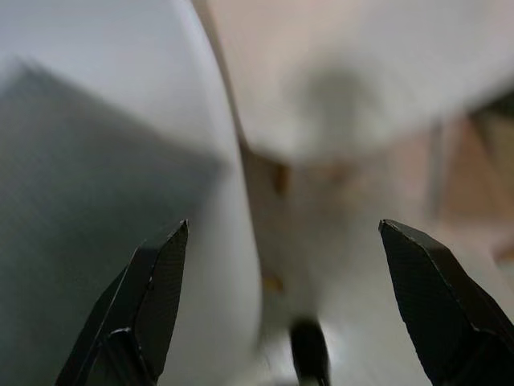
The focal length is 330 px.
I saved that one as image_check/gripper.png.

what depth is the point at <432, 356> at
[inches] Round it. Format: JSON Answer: {"value_in": 3}
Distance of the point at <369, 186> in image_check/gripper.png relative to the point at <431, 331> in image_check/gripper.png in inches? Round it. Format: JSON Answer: {"value_in": 30}
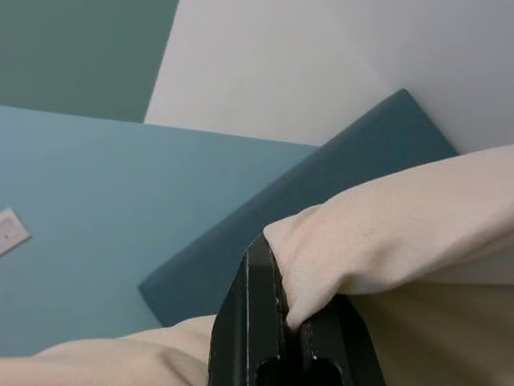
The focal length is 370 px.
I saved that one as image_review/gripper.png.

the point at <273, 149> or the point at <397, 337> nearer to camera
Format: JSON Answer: {"value": "point at <397, 337>"}
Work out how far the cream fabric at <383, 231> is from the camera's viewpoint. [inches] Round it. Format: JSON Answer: {"value_in": 3}
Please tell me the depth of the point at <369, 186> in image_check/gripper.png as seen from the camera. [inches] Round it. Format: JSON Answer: {"value_in": 31}
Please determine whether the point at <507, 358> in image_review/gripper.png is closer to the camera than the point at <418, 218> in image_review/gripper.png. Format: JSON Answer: {"value": false}
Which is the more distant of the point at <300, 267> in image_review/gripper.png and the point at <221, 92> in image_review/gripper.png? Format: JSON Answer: {"value": "point at <221, 92> in image_review/gripper.png"}
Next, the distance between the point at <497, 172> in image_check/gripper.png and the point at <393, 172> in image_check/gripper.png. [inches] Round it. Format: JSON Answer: {"value_in": 12}
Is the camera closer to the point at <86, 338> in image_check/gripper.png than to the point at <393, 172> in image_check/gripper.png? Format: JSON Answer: {"value": true}
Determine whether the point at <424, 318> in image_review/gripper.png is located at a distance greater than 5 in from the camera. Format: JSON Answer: {"value": false}
